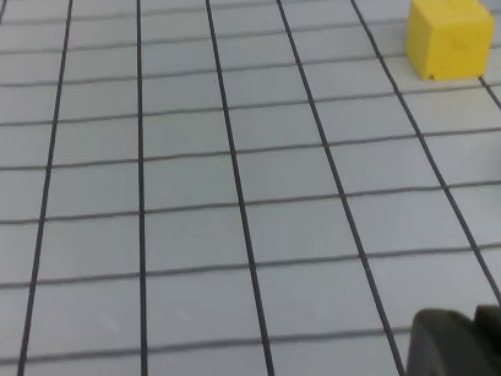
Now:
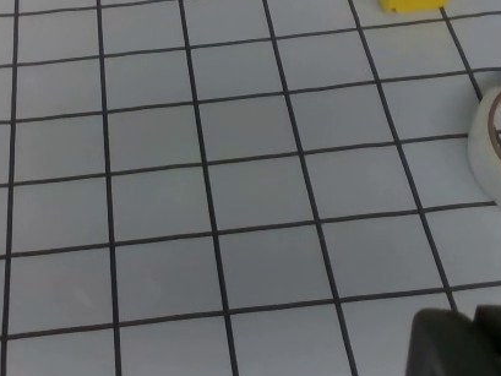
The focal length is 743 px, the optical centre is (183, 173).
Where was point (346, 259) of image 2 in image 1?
[395, 291]
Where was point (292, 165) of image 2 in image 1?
[333, 206]
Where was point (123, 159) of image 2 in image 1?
[157, 200]
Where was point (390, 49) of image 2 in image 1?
[430, 109]
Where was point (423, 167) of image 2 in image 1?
[474, 208]
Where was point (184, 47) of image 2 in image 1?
[222, 108]
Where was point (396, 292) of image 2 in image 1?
hidden
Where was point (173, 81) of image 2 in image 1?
[210, 135]
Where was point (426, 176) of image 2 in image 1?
[478, 217]
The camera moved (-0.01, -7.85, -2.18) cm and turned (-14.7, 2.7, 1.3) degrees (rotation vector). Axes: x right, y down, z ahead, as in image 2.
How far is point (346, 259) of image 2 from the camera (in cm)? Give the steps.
Match in image 1: (395, 291)
Lens distortion: small
Without the rotation = (395, 291) rotated by (14.7, -2.7, -1.3) degrees = (357, 95)
Parallax in y = 95 - 259 = -164 px
Pixels from centre = 95 - 173 = -78 px
Depth = (focal length * move down - pixels from centre * move ahead) / parallax = (743 * (-7.85) - (-78) * (-2.18)) / (-164) = (-5832.55 - 170.04) / (-164) = -6002.59 / (-164) = 36.6 cm
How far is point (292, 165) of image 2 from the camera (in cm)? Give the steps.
Match in image 1: (333, 206)
Lens distortion: small
Without the rotation = (333, 206) rotated by (14.7, -2.7, -1.3) degrees = (298, 10)
Parallax in y = 10 - 165 = -155 px
Pixels from centre = 10 - 173 = -163 px
Depth = (focal length * move down - pixels from centre * move ahead) / parallax = (743 * (-7.85) - (-163) * (-2.18)) / (-155) = (-5832.55 - 355.34) / (-155) = -6187.89 / (-155) = 39.9 cm
